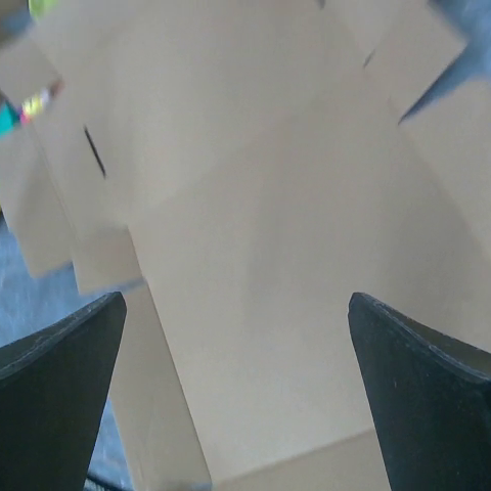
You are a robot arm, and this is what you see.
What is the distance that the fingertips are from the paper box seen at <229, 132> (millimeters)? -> ~238mm.
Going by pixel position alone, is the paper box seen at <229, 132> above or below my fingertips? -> Above.
